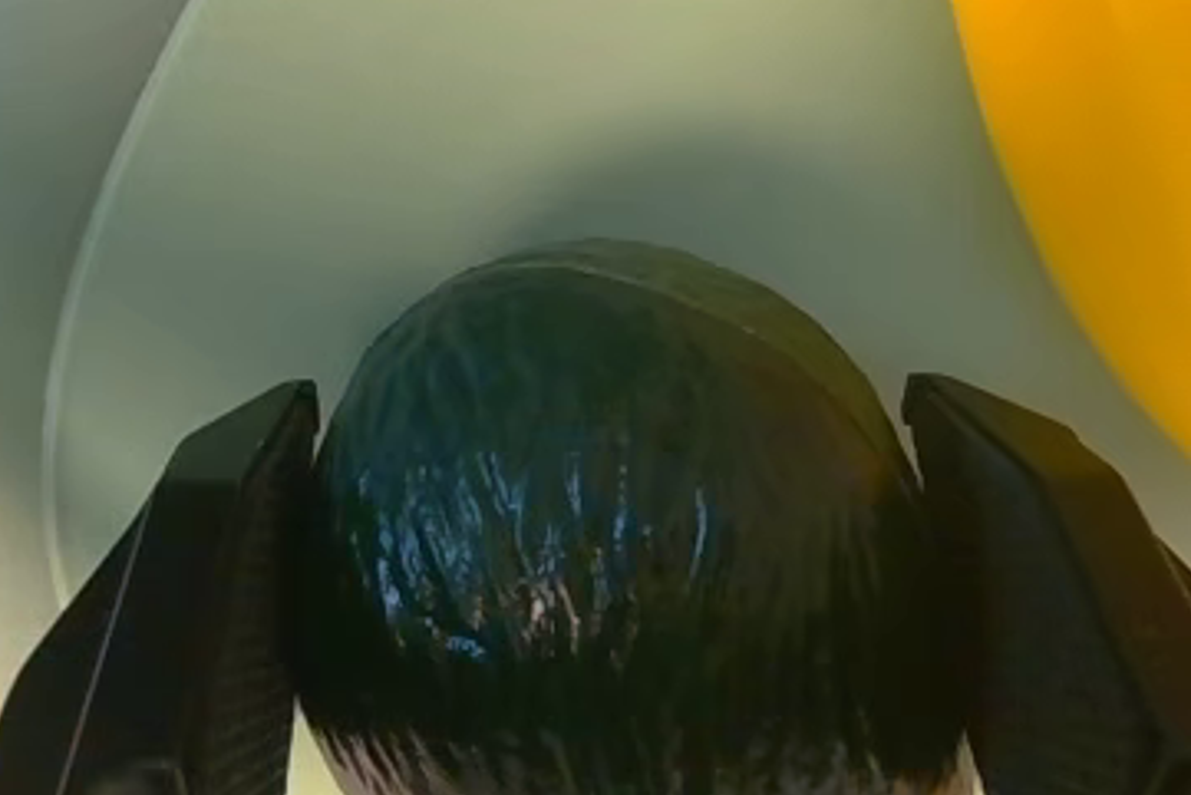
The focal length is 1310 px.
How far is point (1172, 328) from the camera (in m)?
0.129
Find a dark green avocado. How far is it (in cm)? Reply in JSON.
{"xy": [631, 641], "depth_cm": 9.6}
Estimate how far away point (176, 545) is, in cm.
9.7
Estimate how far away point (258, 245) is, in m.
0.137
